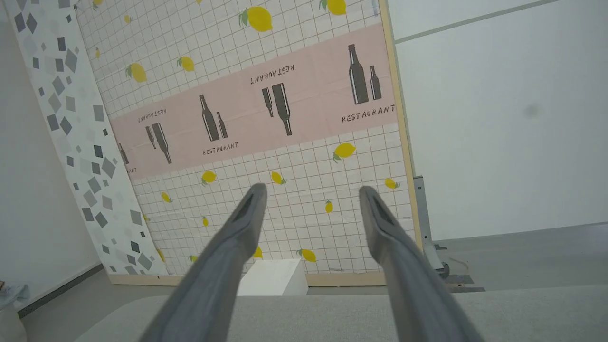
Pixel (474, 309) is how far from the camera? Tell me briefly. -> In camera coordinates, pixel (474, 309) has a depth of 33.3 centimeters.
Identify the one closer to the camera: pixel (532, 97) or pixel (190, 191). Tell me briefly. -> Measured from the camera, the closer of pixel (532, 97) and pixel (190, 191) is pixel (532, 97).
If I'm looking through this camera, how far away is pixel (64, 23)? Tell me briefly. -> The range from the camera to pixel (64, 23) is 104.5 centimeters.
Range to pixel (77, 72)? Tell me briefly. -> The camera sees pixel (77, 72) at a depth of 109.3 centimeters.
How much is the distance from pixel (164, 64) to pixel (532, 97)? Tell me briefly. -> Measured point to point, pixel (164, 64) and pixel (532, 97) are 139.1 centimeters apart.
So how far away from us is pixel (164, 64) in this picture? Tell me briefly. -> In this image, the depth of pixel (164, 64) is roughly 95.4 centimeters.
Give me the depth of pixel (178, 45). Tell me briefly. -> The distance between the lens and pixel (178, 45) is 91.6 centimeters.
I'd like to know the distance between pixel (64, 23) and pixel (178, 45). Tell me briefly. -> The vector from pixel (64, 23) to pixel (178, 45) has a length of 69.3 centimeters.
